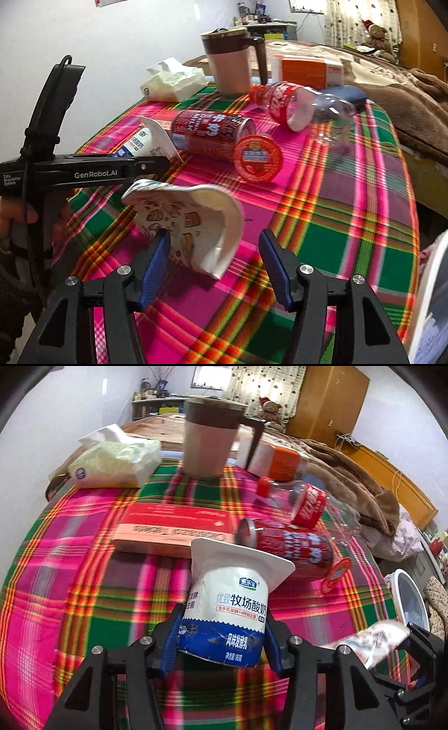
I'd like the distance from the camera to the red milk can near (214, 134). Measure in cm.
The red milk can near (214, 134) sits about 17.4 cm away.

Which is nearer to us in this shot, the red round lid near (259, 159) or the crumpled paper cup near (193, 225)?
That would be the crumpled paper cup.

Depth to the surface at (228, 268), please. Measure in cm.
Somewhere near 12.5 cm.

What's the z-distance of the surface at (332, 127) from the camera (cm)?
Maybe 17.7 cm.

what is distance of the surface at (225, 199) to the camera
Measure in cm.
Somewhere near 11.1 cm.

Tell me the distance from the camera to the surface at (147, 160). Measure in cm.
I'd say 16.1 cm.

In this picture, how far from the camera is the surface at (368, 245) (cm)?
Its depth is about 11.1 cm.

